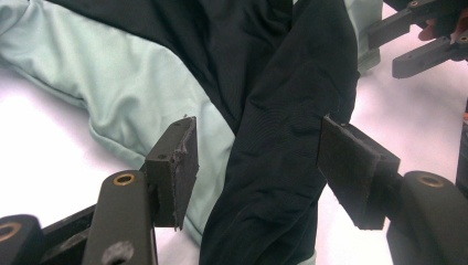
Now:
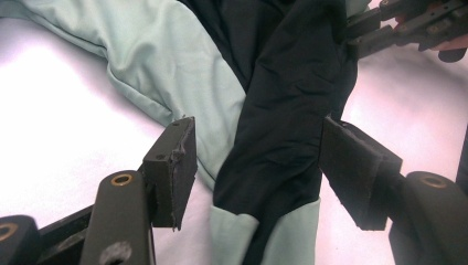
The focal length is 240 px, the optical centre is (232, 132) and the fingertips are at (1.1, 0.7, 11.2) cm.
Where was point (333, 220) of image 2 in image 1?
out of view
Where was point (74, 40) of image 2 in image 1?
[54, 92]
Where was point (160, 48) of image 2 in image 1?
[144, 99]
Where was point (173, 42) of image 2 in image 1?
[158, 91]
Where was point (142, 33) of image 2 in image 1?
[126, 84]
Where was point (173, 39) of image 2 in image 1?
[158, 88]
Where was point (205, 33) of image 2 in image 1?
[192, 78]
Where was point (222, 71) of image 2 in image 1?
[210, 116]
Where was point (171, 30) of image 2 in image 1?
[156, 78]
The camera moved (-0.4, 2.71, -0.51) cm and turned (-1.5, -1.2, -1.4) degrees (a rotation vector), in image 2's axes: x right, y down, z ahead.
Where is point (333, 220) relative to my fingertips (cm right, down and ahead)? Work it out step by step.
Match in image 1: out of view, so can't triangulate
Estimated depth ≈ 15.9 cm
Right of the camera = (x - centre x) · depth / focal length = (333 - 232) · 15.9 / 240 = 6.7 cm
Down from the camera = (y - centre y) · depth / focal length = (220 - 132) · 15.9 / 240 = 5.8 cm
From the fingertips = (right, down, depth) - fingertips = (6.7, 5.8, 15.9) - (1.1, 0.7, 11.2) = (5.6, 5.1, 4.7) cm
Between the fingers? no
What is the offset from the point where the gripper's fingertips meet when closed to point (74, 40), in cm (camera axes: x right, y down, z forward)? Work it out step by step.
Match in image 1: (54, 92)
Lens distortion: small
Corrected for the turn = (54, 92) rotated by (1.5, 1.2, 1.4) degrees = (62, 82)
Shift in y = 82 - 40 = 42 px
Pixels from centre = 82 - 132 = -50 px
Depth = (focal length · move down - pixels from centre · move ahead) / shift = (240 · 2.71 - (-50) · (-0.51)) / 42 = (650.4 - 25.5) / 42 = 624.9 / 42 = 14.9 cm
Right of the camera ≈ -10.0 cm
Down from the camera ≈ -5.8 cm
From the fingertips = (right, down, depth) - fingertips = (-10.0, -5.8, 14.9) - (1.1, 0.7, 11.2) = (-11.1, -6.5, 3.7) cm
Between the fingers? no
